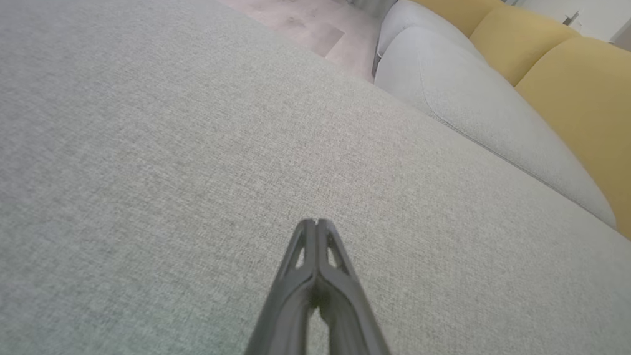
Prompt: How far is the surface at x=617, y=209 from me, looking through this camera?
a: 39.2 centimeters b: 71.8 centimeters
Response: b

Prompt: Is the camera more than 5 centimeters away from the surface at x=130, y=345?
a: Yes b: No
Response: a

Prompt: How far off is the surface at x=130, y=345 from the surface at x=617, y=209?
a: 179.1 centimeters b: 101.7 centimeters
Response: b

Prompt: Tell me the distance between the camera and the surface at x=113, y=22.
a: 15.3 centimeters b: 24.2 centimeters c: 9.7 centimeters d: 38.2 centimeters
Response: b

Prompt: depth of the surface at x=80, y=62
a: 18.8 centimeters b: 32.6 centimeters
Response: a

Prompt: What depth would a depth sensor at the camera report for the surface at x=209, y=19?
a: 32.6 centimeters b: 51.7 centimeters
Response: a

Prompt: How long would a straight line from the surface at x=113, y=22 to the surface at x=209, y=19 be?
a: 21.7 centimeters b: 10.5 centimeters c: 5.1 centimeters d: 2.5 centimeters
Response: b

